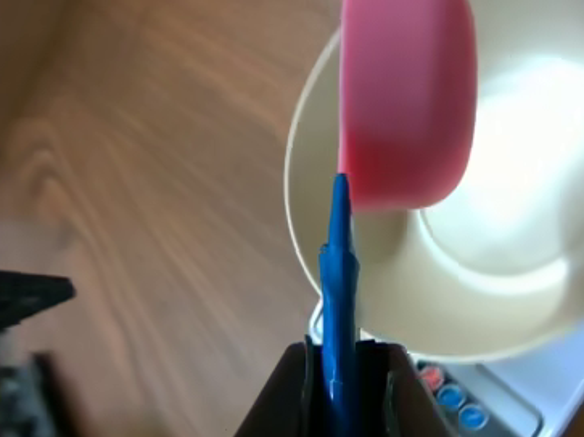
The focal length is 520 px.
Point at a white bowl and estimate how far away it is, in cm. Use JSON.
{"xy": [496, 265], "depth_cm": 24.5}
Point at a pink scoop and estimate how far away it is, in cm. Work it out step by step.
Pixel: (407, 20)
Edge pixels: (340, 85), (475, 85)
Span in pixels = 475 − 340 = 135 px
True span ≈ 3.5 cm
Distance = focal length × true span / span in pixels = 520 × 3.5 / 135 = 13.5 cm
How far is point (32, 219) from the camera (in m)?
0.680
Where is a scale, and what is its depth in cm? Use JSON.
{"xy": [507, 399], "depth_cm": 24.5}
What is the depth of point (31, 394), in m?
0.534
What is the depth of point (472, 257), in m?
0.255
